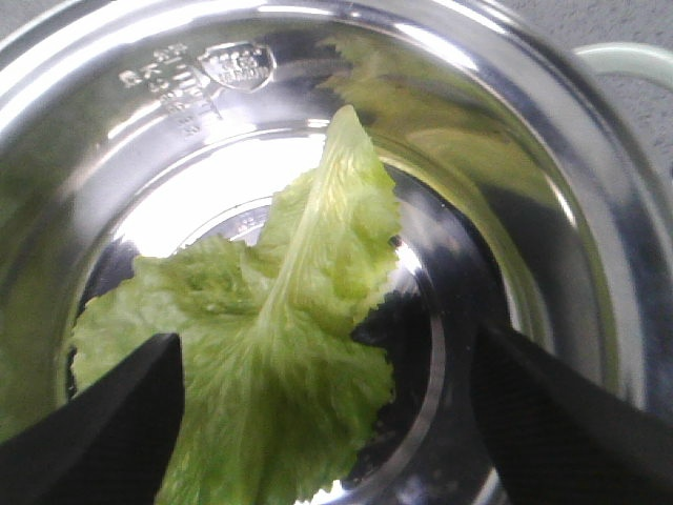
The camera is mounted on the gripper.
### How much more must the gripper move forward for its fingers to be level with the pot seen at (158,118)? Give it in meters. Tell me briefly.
0.121 m forward.

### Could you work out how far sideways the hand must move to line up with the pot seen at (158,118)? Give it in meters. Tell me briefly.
Roughly 0.067 m left.

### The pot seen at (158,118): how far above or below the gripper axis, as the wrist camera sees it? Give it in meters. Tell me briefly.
Shift 0.035 m up to line up.

